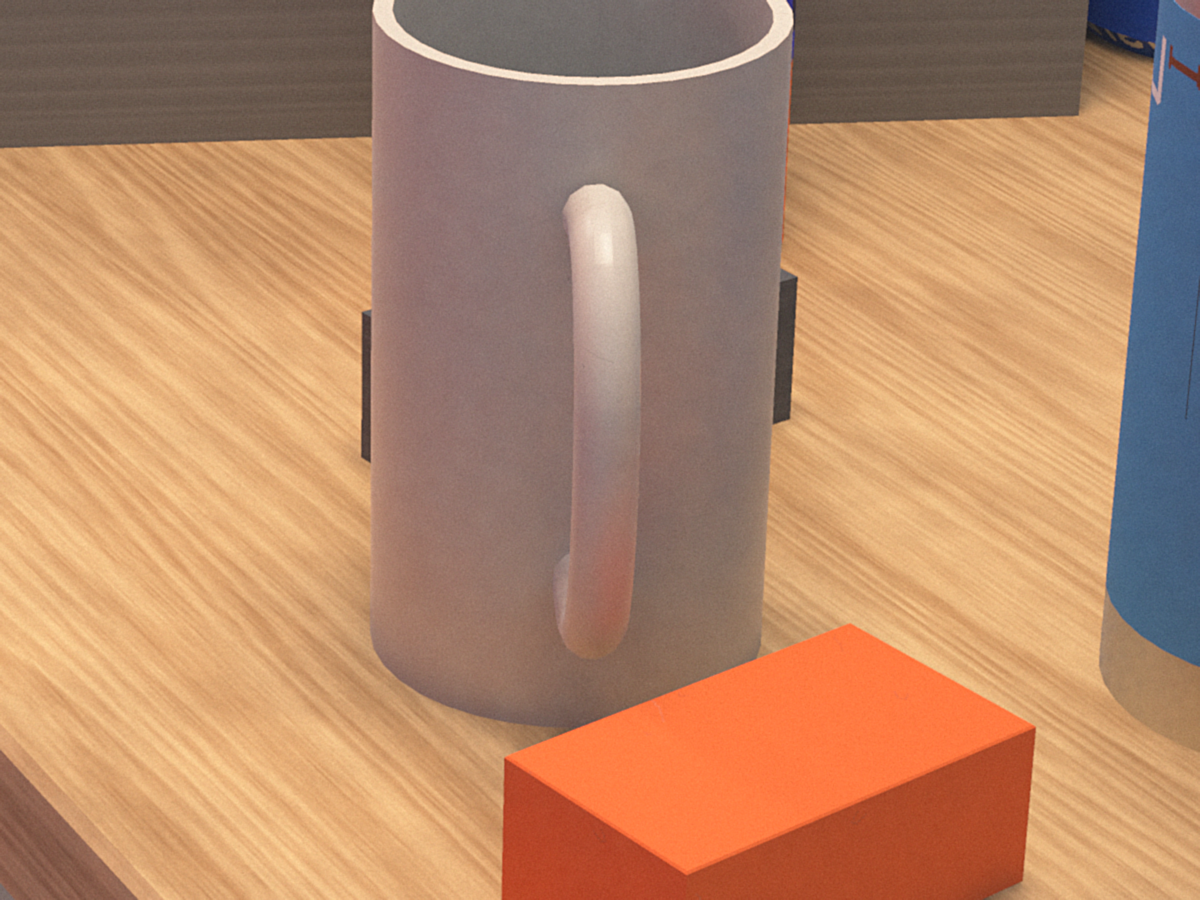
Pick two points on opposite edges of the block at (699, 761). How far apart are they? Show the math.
Physical size ≈ 7.9 cm
Edges: (504, 761), (1032, 761)
Size in pixels = 1032 − 504 = 528 px
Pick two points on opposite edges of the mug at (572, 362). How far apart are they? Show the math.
Physical size ≈ 6.4 cm
Edges: (371, 362), (774, 364)
Size in pixels = √((774 − 371)² + (364 − 362)²) = 403 px
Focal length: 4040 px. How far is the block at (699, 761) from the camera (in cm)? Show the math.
Depth = focal length × physical size ÷ size in pixels = 4040 × 7.9 ÷ 528 = 60.4 cm
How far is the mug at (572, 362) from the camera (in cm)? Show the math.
Depth = focal length × physical size ÷ size in pixels = 4040 × 6.4 ÷ 403 = 64.2 cm
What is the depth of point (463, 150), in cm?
60.8
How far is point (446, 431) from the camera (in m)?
0.630
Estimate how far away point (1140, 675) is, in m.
0.650
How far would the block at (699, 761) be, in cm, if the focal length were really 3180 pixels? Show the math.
Depth = focal length × physical size ÷ size in pixels = 3180 × 7.9 ÷ 528 = 47.6 cm
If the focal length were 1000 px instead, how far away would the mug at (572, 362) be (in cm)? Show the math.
Depth = focal length × physical size ÷ size in pixels = 1000 × 6.4 ÷ 403 = 15.9 cm
